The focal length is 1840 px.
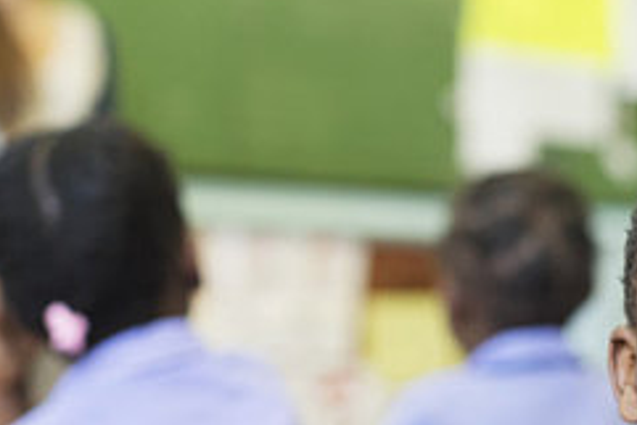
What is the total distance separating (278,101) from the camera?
16.9ft

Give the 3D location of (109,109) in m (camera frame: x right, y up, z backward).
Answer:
(-0.51, 0.25, -4.54)

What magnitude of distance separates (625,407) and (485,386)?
1.16m

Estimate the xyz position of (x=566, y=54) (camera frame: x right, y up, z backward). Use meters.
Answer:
(0.78, 0.50, -5.81)

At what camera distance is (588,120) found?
586 centimetres

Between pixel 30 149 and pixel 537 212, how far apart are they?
2.89 ft

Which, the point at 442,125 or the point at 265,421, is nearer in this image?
the point at 265,421

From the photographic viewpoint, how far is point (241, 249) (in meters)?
5.04

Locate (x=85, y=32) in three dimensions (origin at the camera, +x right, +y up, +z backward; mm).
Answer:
(-575, 444, -4588)

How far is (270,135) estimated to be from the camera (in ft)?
16.8

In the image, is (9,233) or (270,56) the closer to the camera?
(9,233)

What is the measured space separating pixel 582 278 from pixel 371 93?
2.78 meters

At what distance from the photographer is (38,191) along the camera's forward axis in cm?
197

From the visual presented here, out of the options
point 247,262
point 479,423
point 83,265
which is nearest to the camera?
point 83,265

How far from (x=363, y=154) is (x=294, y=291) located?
0.48 m

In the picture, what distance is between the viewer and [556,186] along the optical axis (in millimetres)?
2711

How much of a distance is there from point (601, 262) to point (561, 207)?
233 millimetres

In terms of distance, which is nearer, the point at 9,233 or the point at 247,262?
the point at 9,233

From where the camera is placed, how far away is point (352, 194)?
5.38 metres

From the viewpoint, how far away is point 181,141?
193 inches

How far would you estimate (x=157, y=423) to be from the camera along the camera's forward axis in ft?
6.12

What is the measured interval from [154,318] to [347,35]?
3.39m

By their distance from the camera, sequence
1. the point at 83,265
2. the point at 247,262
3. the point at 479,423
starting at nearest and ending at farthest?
the point at 83,265 → the point at 479,423 → the point at 247,262
